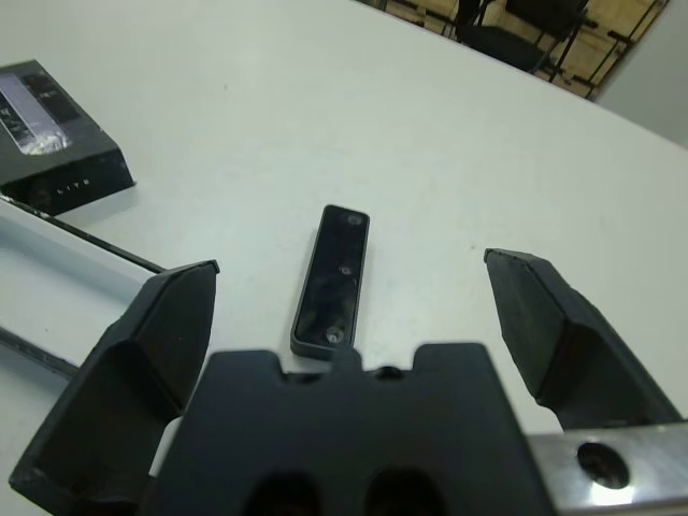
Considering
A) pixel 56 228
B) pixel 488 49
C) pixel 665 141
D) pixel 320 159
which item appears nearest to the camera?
pixel 56 228

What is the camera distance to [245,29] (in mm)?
340

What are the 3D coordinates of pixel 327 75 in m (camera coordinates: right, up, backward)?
(-0.028, 0.200, -0.318)

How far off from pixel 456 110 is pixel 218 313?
32.3cm

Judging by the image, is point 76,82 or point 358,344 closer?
point 358,344

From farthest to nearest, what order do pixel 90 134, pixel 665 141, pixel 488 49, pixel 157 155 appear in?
1. pixel 488 49
2. pixel 665 141
3. pixel 157 155
4. pixel 90 134

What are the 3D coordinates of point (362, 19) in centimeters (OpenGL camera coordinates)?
(1.0, 36.3, -44.9)

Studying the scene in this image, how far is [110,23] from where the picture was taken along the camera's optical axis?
0.29 m

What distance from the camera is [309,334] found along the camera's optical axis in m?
0.13

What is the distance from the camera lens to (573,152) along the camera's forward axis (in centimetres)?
34.6

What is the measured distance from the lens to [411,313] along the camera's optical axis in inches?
6.79

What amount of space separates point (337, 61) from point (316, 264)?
11.58 inches

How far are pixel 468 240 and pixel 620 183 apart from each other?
0.24 m

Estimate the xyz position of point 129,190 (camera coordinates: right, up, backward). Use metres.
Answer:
(-0.125, 0.047, -0.176)

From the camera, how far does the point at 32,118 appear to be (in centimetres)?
15.7

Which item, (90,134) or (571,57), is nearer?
(90,134)

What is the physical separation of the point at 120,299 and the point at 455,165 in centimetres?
25.3

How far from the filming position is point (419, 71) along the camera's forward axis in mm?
380

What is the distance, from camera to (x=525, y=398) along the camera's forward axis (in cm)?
15.7

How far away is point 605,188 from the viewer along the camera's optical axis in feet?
1.02

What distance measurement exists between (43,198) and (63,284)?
0.179 feet

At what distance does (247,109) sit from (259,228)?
127mm
